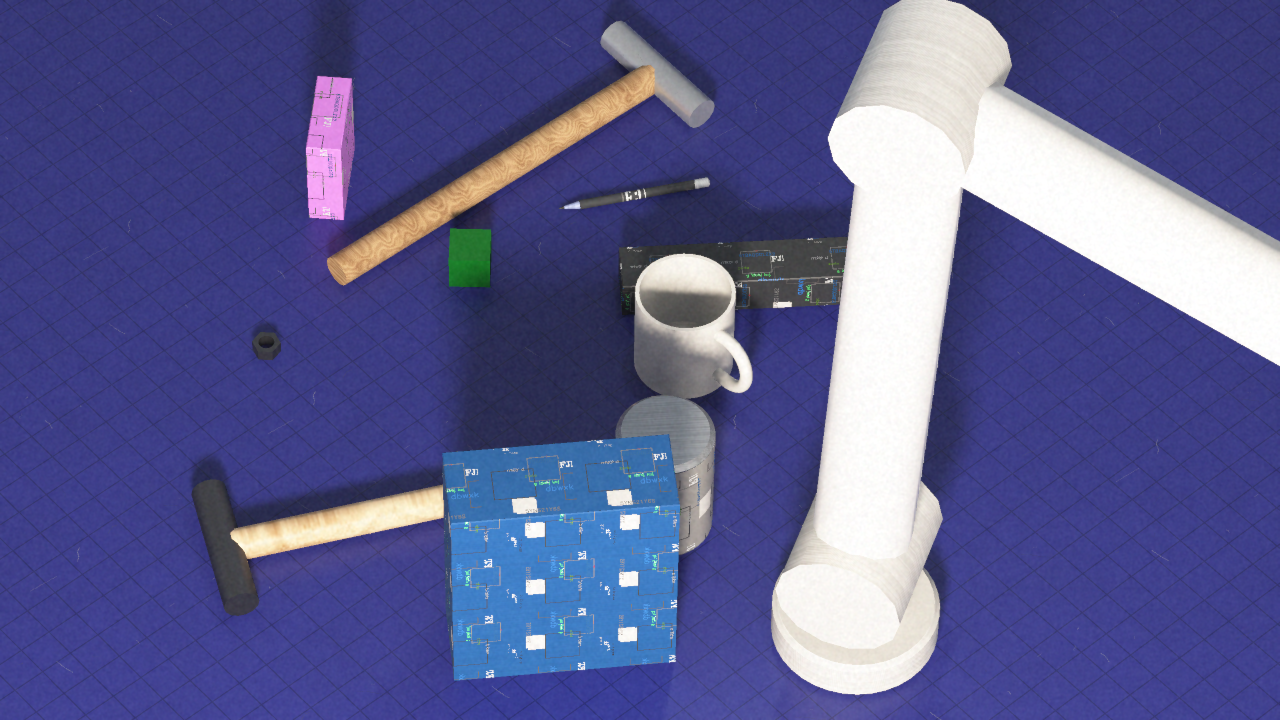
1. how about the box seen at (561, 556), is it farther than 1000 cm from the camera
no
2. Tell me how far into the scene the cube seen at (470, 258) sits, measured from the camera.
447 cm
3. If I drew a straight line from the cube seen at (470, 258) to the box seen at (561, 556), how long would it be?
39 cm
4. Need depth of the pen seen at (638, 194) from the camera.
455 cm
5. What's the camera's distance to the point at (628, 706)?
425 cm
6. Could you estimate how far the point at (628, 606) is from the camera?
421 cm
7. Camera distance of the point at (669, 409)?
428 cm
